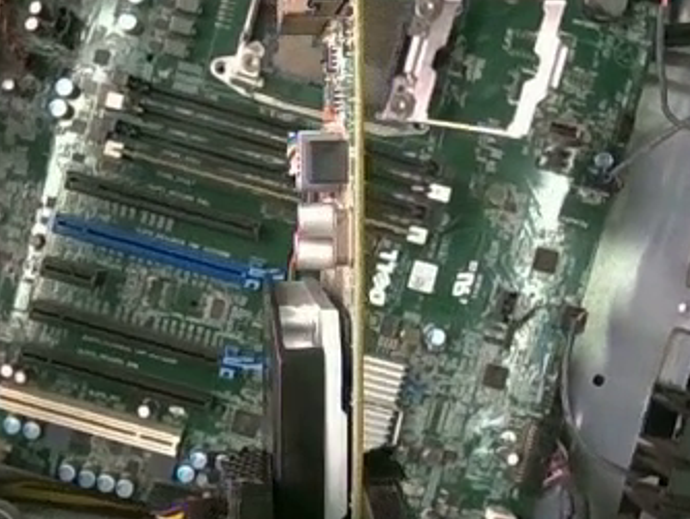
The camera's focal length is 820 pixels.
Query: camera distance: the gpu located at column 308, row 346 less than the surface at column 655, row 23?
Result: Yes.
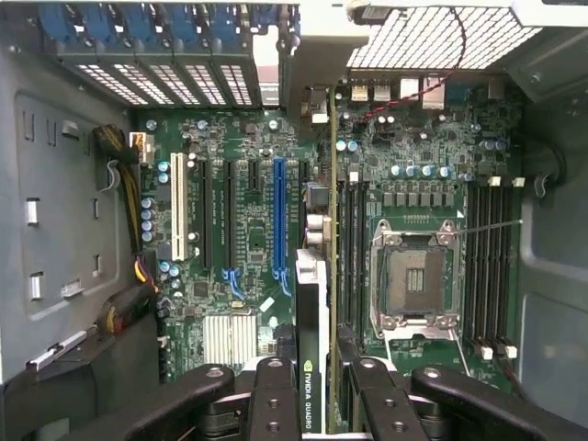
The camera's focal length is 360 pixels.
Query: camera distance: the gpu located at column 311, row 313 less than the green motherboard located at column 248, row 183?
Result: Yes.
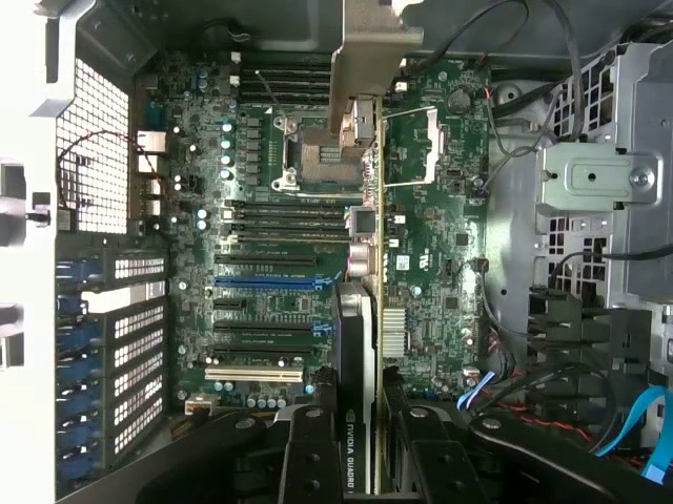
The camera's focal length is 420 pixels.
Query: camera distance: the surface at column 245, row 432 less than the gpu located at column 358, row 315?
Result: Yes.
